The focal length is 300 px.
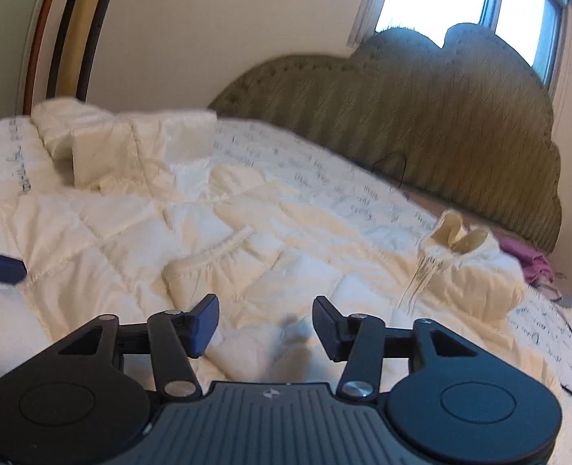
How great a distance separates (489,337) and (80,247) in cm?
35.2

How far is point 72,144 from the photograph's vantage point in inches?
7.69

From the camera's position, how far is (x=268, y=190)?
316 millimetres

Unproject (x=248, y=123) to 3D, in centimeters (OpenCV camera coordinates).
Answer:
(-9.4, -27.5, 72.4)

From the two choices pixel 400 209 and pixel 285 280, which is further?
pixel 400 209

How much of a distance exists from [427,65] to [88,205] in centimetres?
110.0

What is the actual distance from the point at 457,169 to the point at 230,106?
2.976 ft

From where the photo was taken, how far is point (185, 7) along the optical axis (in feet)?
2.426

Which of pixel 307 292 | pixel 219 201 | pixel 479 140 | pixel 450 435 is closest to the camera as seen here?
pixel 450 435

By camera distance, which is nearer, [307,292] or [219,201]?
[307,292]

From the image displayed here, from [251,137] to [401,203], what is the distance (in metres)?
0.346

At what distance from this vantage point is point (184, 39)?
0.795 metres

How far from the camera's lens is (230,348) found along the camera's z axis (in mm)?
148

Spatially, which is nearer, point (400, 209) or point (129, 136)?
point (129, 136)

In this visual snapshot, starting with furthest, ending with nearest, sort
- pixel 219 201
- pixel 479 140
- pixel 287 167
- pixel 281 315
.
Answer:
pixel 479 140, pixel 287 167, pixel 219 201, pixel 281 315

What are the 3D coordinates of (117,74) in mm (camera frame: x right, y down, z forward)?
(-569, -541, 808)

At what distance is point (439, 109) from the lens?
94.3cm

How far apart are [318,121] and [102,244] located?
0.881 m

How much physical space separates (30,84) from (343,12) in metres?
1.178

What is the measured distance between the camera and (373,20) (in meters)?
0.834

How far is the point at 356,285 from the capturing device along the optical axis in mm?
238

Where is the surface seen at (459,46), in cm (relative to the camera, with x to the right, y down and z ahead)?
(66.3, -68.9, 83.1)

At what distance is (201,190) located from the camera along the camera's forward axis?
11.02 inches
